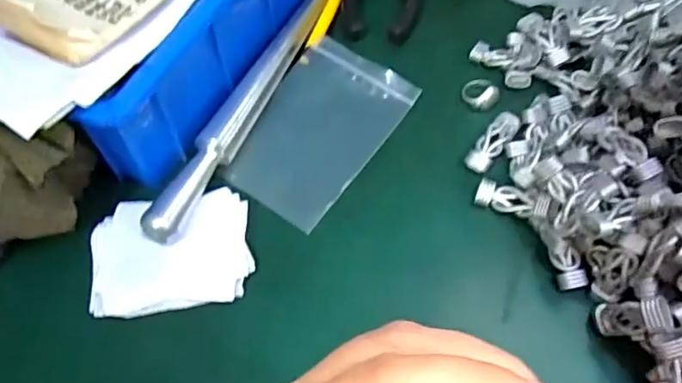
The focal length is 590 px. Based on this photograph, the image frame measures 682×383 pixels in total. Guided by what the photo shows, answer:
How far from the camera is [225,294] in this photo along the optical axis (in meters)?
0.305

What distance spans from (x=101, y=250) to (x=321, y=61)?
181 millimetres

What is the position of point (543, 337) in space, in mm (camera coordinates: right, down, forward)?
(102, 74, 301)

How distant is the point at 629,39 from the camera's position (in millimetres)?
345

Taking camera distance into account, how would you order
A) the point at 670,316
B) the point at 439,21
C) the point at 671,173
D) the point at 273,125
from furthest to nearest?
the point at 439,21
the point at 273,125
the point at 671,173
the point at 670,316

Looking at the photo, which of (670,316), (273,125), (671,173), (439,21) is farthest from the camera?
(439,21)

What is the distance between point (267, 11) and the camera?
14.81 inches

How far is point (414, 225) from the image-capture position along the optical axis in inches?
13.14

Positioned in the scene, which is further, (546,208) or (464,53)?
(464,53)

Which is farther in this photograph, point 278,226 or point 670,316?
point 278,226

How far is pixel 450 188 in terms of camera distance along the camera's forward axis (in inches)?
13.51

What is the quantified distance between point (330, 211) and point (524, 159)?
0.114 meters

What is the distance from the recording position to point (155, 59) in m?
0.293

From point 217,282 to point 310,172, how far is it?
0.089 m

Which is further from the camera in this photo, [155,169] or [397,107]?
[397,107]

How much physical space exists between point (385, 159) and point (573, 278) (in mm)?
123

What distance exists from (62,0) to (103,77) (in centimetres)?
5.2

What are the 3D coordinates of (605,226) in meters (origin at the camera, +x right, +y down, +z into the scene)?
(0.121, 0.016, 0.275)

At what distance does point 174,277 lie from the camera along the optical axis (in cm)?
30.9

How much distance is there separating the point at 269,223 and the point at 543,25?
0.706ft

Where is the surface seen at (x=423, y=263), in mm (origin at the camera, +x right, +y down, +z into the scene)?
(45, 39, 323)

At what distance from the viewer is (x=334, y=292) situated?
0.315m

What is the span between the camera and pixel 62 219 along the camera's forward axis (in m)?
0.304
